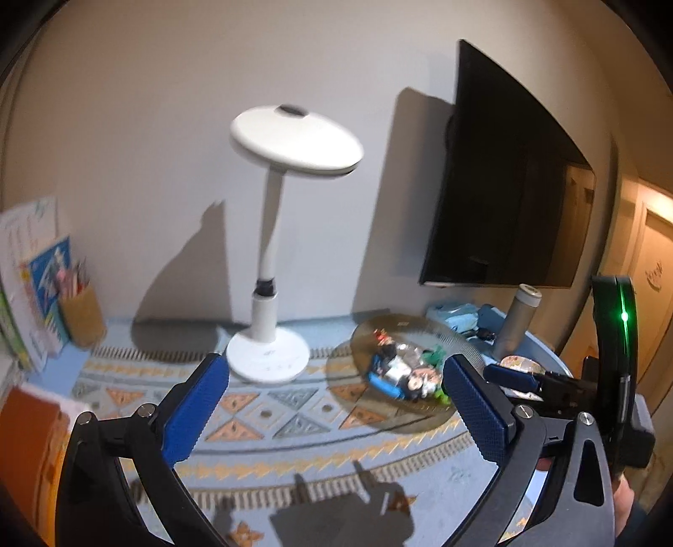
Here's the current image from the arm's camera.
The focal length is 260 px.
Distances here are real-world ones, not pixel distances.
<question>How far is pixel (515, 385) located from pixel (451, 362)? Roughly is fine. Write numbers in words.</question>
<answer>Fifteen centimetres.</answer>
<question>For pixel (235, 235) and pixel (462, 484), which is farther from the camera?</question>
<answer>Pixel (235, 235).</answer>
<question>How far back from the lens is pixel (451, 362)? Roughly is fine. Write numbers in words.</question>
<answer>Ten centimetres.</answer>
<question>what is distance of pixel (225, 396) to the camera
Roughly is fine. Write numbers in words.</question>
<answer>Thirty-six centimetres.</answer>
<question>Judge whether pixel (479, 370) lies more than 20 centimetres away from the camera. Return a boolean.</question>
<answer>True</answer>
